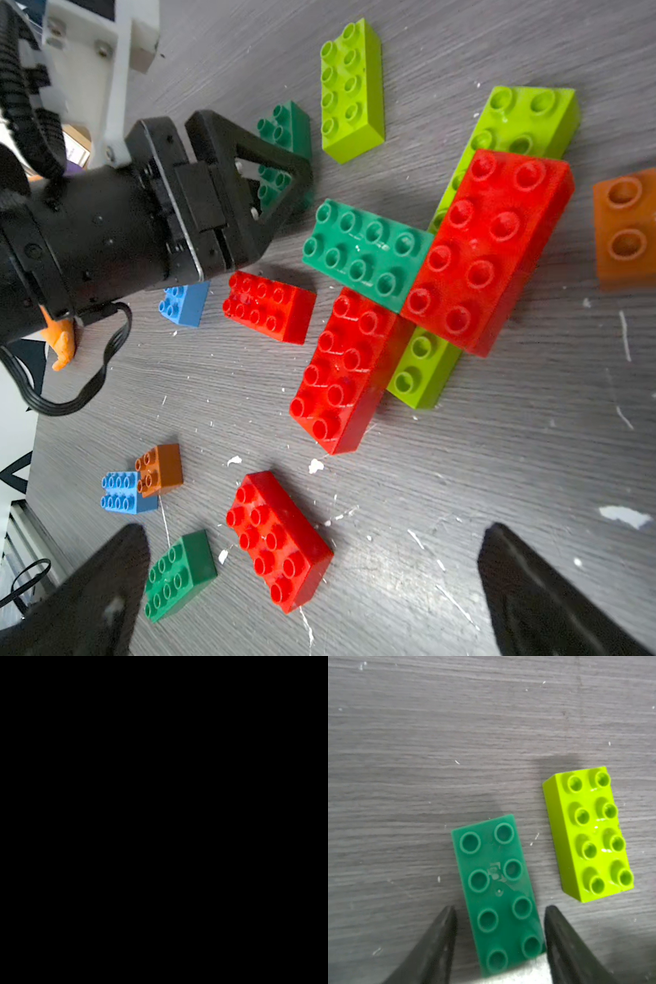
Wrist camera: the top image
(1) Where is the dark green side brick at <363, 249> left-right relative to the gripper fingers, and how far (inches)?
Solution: 0.7 in to the right
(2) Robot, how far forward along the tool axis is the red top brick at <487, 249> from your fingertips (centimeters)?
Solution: approx. 6.6 cm
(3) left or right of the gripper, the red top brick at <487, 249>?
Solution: right
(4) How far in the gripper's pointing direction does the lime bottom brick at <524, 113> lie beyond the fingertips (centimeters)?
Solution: approx. 10.2 cm
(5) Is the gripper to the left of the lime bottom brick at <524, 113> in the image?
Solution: yes
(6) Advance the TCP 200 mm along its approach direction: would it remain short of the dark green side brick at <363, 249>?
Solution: no
